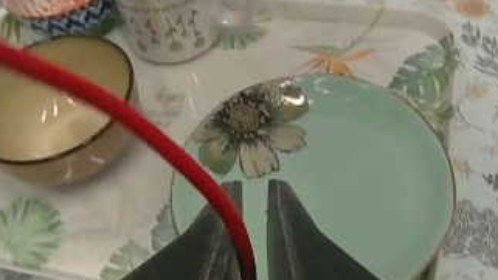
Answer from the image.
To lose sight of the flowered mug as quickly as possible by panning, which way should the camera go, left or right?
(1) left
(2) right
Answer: 2
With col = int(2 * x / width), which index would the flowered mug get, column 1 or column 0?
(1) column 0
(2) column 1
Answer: 1
